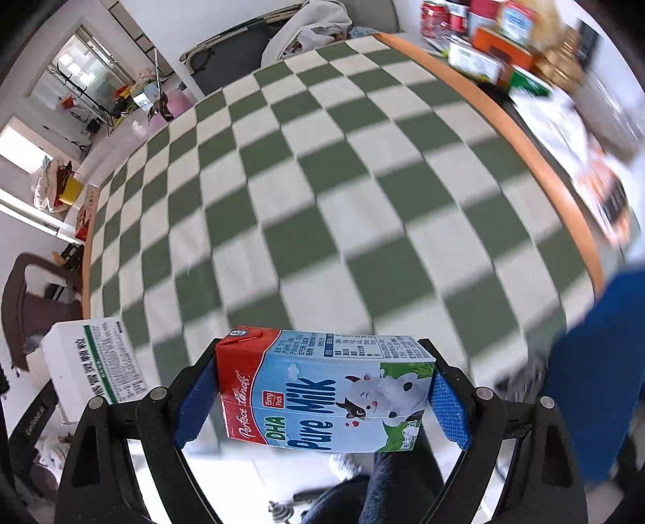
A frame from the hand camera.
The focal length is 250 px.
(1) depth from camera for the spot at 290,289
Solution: 26.0 centimeters
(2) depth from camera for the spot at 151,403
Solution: 6.3 centimeters
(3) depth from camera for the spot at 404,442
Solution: 9.3 centimeters
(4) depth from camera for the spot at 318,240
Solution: 26.7 centimeters
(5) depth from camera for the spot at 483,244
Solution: 22.7 centimeters
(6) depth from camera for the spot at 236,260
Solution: 28.3 centimeters
